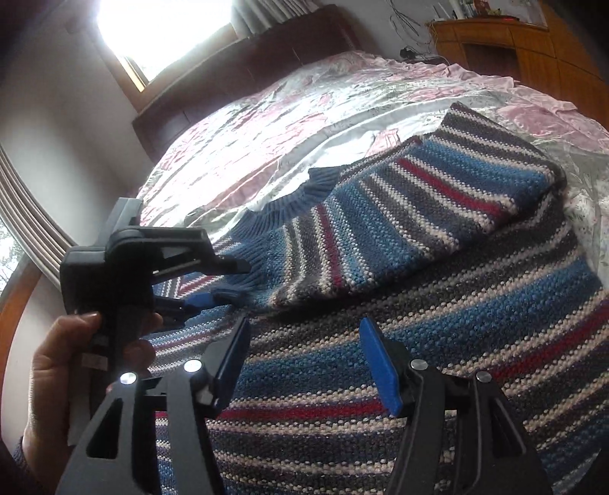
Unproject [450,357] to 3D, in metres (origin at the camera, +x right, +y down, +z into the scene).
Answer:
(0.080, 0.053, 0.101)

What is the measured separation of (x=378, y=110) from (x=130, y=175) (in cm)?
210.2

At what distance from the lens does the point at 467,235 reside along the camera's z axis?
0.126 meters

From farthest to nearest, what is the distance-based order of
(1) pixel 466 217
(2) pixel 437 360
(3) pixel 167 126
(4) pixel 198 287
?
(3) pixel 167 126, (4) pixel 198 287, (1) pixel 466 217, (2) pixel 437 360

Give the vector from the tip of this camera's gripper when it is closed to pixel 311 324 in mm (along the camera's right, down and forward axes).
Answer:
(4, 11, 38)

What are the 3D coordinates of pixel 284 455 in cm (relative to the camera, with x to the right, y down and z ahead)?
(-1.2, 12.0, 10.6)

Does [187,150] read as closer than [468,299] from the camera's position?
No

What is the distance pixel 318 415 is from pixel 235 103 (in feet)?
4.933

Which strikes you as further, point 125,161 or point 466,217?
point 125,161

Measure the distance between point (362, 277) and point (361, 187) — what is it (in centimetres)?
12.1

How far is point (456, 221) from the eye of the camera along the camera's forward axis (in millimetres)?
132

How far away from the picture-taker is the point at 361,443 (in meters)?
0.094

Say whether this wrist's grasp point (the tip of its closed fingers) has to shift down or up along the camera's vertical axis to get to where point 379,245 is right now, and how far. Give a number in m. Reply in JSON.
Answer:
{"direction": "up", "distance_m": 0.048}

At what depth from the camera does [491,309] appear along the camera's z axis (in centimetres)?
10.2

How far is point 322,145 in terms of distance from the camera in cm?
37.9

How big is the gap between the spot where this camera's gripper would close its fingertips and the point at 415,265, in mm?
82

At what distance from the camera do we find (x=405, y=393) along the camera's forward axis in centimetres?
6.5

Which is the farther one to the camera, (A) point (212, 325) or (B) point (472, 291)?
(A) point (212, 325)

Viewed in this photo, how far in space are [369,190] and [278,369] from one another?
18.6 cm

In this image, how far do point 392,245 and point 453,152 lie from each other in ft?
0.412

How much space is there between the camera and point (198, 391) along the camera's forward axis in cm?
6.5

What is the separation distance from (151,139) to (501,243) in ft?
6.760

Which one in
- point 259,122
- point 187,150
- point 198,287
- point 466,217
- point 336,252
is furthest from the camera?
point 187,150

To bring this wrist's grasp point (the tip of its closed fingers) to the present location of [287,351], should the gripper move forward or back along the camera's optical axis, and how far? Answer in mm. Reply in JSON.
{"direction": "forward", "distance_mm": 34}

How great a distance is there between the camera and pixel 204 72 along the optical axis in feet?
3.759

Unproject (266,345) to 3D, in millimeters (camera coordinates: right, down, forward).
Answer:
(-30, 68, 177)

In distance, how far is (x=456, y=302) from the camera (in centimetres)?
11.8
